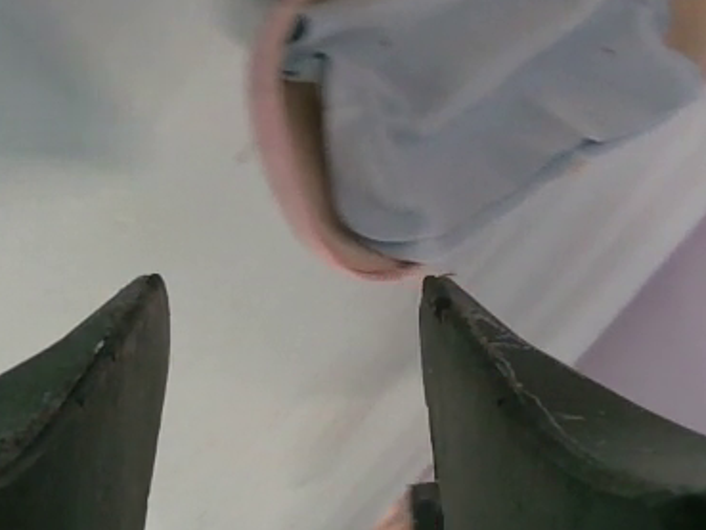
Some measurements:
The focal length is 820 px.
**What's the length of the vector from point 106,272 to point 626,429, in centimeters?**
12.4

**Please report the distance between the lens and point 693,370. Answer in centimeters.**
77.2

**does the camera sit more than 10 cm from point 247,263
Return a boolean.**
true

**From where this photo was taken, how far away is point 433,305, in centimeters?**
13.4

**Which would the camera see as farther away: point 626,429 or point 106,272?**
point 106,272

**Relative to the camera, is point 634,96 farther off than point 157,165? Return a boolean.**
true

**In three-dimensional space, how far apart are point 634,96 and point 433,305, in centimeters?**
10.9

